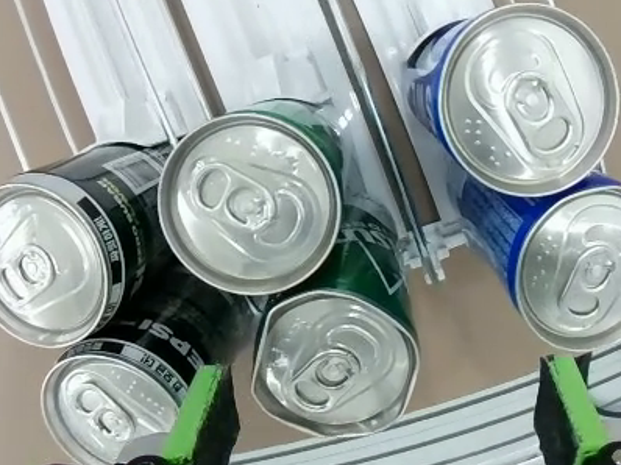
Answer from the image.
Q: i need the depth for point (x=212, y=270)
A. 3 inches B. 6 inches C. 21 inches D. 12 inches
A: B. 6 inches
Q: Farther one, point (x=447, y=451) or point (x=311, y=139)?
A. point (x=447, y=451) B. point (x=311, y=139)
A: A. point (x=447, y=451)
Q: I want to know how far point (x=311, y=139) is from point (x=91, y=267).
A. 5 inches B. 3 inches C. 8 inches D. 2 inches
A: B. 3 inches
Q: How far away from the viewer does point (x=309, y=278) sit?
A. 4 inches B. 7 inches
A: B. 7 inches
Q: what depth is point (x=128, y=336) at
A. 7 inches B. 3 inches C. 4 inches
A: A. 7 inches
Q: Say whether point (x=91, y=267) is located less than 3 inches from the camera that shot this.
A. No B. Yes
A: A. No
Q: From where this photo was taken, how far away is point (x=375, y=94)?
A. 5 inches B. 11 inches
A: B. 11 inches
